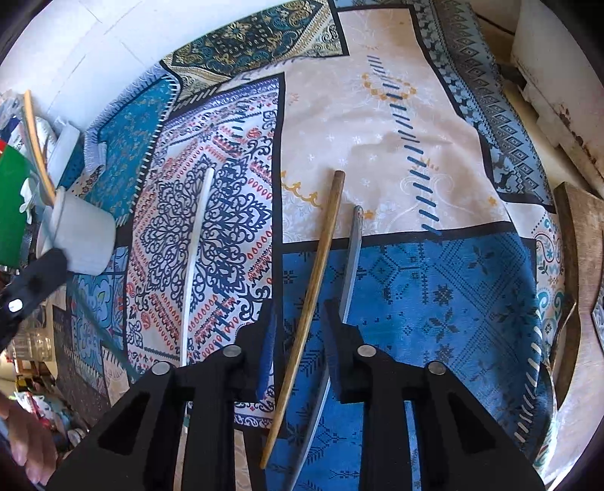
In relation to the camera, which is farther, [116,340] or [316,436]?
[116,340]

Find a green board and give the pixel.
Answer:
(11, 204)

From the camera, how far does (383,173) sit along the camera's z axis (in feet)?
0.489

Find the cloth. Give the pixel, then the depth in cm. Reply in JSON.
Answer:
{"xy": [434, 287], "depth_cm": 12.4}

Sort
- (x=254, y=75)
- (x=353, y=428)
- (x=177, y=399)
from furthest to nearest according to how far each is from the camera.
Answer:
(x=254, y=75) → (x=353, y=428) → (x=177, y=399)

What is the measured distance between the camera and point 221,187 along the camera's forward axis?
0.185 m

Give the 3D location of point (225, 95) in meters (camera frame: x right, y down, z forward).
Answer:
(-0.081, -0.178, 0.218)

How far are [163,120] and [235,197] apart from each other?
0.210 metres

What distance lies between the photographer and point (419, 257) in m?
0.131

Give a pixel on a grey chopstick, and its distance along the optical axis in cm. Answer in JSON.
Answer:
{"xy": [351, 261], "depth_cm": 13.8}

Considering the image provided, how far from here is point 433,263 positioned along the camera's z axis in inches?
5.02

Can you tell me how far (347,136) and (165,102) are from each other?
0.976 feet

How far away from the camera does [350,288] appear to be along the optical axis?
0.446 ft

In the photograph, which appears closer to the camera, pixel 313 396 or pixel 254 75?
pixel 313 396

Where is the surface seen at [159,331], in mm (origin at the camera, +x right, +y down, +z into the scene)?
(-121, 73, 173)

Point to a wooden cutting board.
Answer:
(578, 272)

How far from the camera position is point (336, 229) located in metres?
0.150

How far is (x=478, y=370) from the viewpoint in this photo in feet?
0.331

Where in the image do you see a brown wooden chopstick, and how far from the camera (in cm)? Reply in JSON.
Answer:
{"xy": [321, 257], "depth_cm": 14.4}

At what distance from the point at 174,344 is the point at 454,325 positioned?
209mm

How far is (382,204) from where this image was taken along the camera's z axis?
145 mm

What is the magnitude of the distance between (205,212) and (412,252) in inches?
6.32
